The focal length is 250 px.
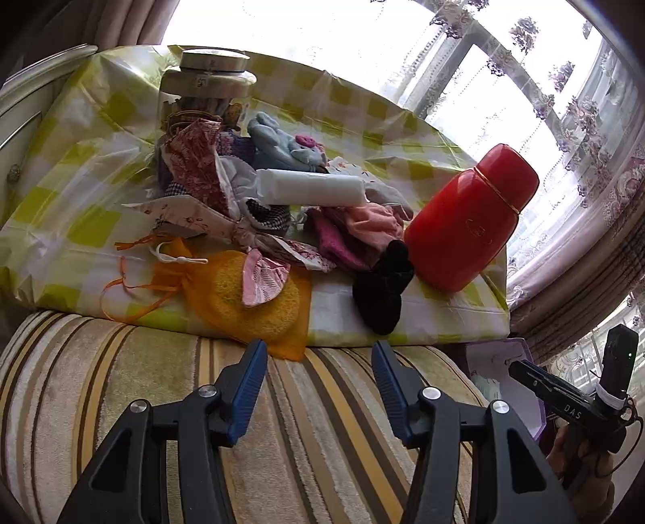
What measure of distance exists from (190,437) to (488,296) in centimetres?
51.9

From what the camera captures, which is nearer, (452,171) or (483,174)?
(483,174)

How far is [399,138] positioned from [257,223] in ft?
1.837

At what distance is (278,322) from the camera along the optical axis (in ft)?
0.648

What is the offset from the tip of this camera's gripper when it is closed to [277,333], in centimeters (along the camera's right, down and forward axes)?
(-3.2, 1.0, 6.3)

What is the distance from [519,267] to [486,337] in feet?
3.667

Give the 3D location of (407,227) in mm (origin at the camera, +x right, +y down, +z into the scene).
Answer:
(142, -80, 373)

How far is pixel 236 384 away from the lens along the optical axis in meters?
0.081

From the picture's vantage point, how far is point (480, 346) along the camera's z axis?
15.73 inches

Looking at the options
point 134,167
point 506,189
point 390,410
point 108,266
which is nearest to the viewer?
point 390,410

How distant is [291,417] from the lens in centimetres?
13.0

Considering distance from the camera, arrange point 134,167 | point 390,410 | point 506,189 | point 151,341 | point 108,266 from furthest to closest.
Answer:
1. point 134,167
2. point 506,189
3. point 108,266
4. point 151,341
5. point 390,410

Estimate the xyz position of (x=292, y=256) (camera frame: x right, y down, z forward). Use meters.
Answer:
(-0.025, -0.021, 0.238)

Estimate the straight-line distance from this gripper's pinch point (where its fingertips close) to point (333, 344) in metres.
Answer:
0.103

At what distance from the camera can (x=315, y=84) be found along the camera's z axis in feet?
1.587

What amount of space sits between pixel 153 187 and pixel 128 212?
0.054m

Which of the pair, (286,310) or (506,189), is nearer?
(286,310)

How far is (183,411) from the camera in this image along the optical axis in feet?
0.207

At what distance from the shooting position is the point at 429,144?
0.568 metres

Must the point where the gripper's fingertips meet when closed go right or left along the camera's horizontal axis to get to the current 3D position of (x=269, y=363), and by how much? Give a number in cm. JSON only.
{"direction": "left", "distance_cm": 3.5}

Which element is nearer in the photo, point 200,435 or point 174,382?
point 200,435

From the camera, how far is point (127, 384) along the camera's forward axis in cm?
9.7

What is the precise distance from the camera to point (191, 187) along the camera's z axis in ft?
0.632

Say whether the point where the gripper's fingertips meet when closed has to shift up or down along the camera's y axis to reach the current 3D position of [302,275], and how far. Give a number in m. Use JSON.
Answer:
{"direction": "up", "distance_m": 0.037}

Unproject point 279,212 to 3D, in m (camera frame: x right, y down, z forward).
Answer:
(-0.041, -0.071, 0.261)

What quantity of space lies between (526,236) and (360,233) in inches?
47.20

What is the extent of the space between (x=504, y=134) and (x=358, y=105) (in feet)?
1.810
